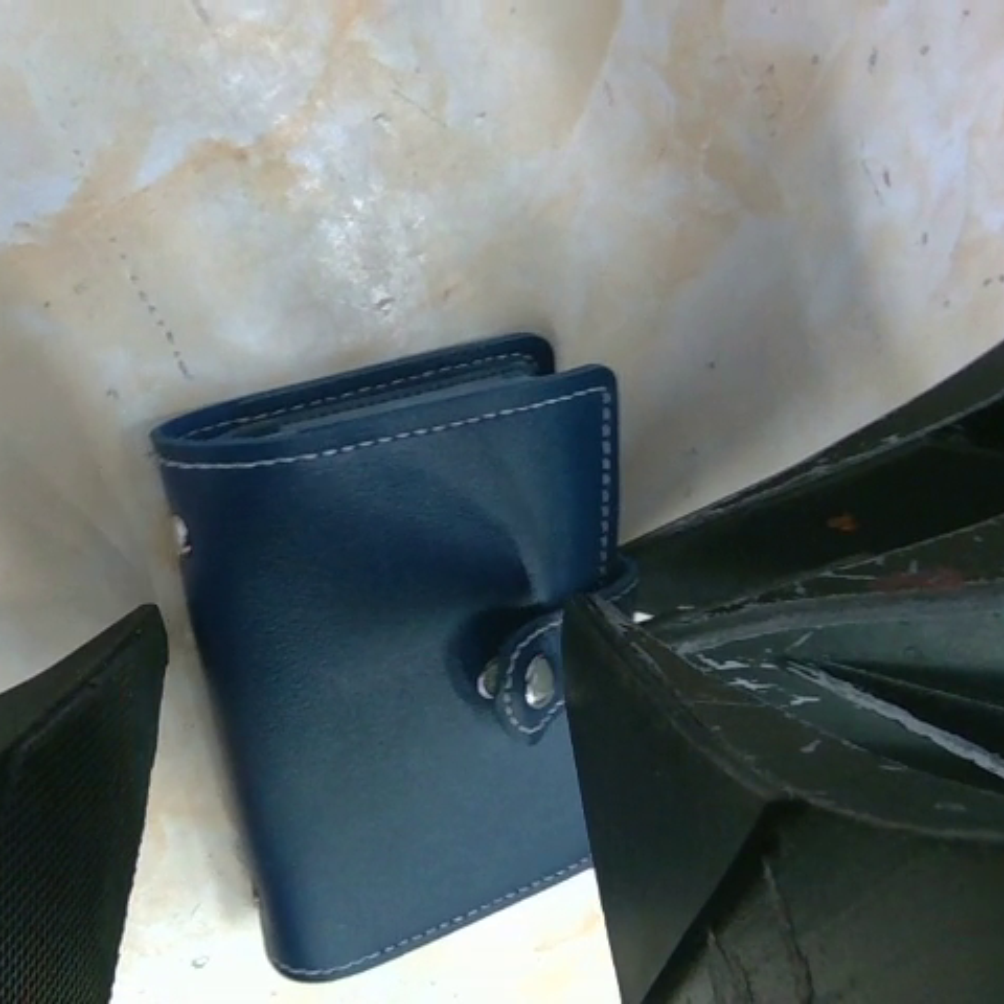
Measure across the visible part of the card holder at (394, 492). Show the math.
Physical size ≈ 10.6 cm
Edges: (371, 366), (497, 908)
Size in the image = √((497 - 371)² + (908 - 366)²) = 556 px
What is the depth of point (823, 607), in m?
0.13
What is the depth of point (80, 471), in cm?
14.1
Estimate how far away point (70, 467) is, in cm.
14.0
